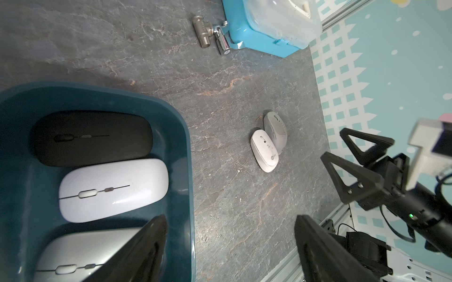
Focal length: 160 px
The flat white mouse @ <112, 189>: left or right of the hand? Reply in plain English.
In the photo, the flat white mouse @ <112, 189> is found to the left of the gripper.
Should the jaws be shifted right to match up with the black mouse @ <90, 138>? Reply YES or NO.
NO
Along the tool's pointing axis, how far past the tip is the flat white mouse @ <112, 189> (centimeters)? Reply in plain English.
The forward offset of the flat white mouse @ <112, 189> from the gripper's fingertips along the tool axis is 7.5cm.
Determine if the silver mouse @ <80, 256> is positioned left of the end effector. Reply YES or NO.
YES
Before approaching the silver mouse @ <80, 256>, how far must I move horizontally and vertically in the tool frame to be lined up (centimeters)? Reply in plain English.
In the tool frame, pointing the fingers straight at the silver mouse @ <80, 256> calls for a shift of 15.1cm left and 8.8cm down.
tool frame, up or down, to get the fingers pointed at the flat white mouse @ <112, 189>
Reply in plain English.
For pointing at the flat white mouse @ <112, 189>, the required vertical shift in the gripper's own frame is down.
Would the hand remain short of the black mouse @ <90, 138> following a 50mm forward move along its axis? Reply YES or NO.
YES
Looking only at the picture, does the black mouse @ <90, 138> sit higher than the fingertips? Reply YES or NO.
YES.
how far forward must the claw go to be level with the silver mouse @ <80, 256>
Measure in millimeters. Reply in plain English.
The along-axis distance from the fingertips to the silver mouse @ <80, 256> works out to 31mm.
